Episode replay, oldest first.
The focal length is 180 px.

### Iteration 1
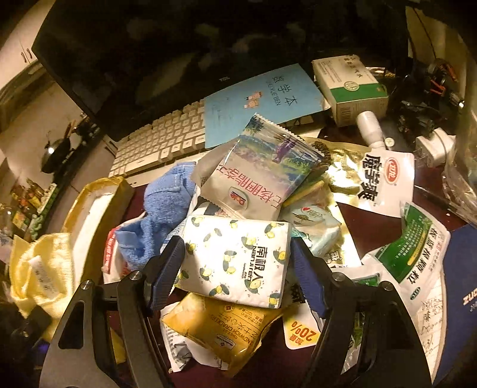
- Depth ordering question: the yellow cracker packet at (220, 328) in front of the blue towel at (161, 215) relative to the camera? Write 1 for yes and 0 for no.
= 1
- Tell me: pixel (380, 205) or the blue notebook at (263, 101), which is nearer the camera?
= pixel (380, 205)
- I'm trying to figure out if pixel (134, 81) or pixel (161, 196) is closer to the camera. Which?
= pixel (161, 196)

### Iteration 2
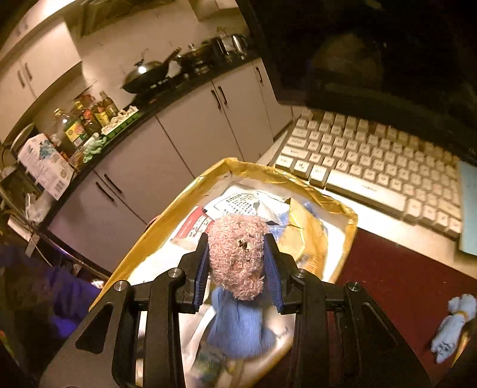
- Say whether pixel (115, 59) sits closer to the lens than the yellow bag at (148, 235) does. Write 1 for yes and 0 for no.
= 0

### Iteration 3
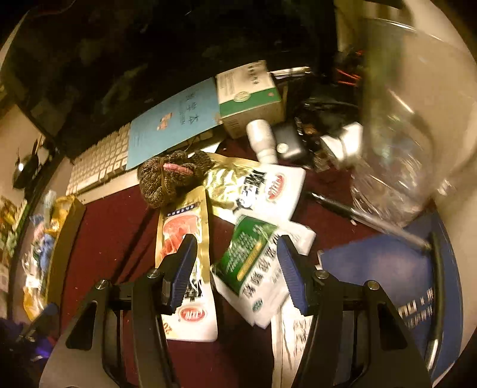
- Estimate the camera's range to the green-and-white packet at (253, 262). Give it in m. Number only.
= 0.133
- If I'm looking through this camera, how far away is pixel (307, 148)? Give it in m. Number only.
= 0.182
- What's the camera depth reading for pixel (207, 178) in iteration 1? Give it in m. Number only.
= 0.159
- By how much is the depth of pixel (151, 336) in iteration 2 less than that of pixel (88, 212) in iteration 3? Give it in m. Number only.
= 0.240
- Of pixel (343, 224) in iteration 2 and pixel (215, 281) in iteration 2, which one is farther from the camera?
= pixel (343, 224) in iteration 2
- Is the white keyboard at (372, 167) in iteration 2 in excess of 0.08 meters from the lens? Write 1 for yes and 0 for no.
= 1
